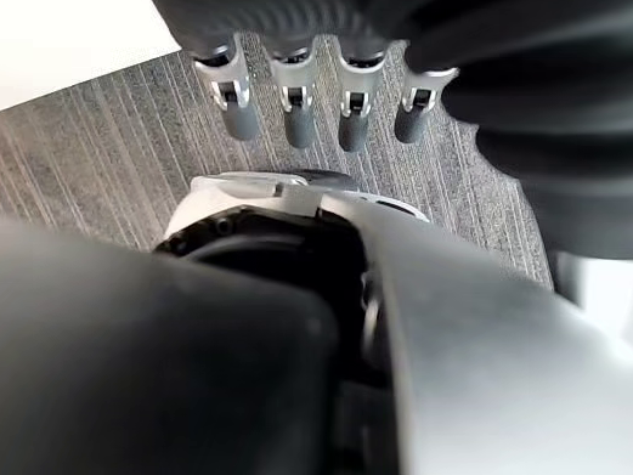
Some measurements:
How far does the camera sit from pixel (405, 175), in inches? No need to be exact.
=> 24 in
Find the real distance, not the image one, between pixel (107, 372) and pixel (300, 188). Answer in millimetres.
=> 105 mm
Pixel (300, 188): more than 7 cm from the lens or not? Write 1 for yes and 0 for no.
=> 1
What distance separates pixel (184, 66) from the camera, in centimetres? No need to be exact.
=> 60 cm
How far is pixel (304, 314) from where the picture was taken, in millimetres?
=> 50 mm
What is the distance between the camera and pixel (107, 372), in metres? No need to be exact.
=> 0.04 m
